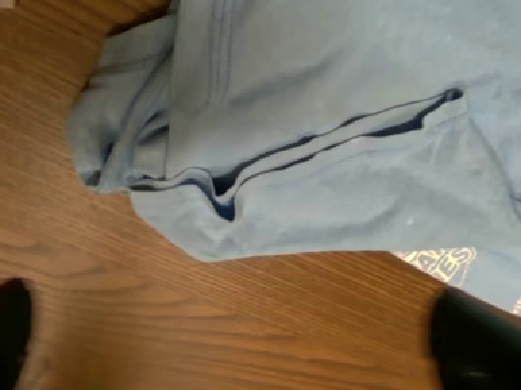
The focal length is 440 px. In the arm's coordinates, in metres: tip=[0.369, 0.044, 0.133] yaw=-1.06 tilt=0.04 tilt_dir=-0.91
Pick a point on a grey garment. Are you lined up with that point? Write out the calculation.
Grey garment: pixel (386, 93)
Spot straight below the gripper: (221, 106)
Gap right in the picture ≈ 0.078 m
Gap up in the picture ≈ 0.006 m
Picture right, in the arm's axes = (cos(yaw), sin(yaw)) = (cos(-1.06), sin(-1.06)) = (0.489, -0.872)
Picture up, in the arm's axes = (-sin(yaw), cos(yaw)) = (0.872, 0.489)
Move = gap right × picture right + gap up × picture up = 0.078 × (0.489, -0.872) + 0.006 × (0.872, 0.489) = (0.043, -0.065) m
Target = tip + move = (0.369, 0.044) + (0.043, -0.065) = (0.412, -0.021) m
Length of the move = √(0.043² + (-0.065)²) = 0.078 m
Lined up (within 0.02 m)? 0.078 ≥ 0.02, so no
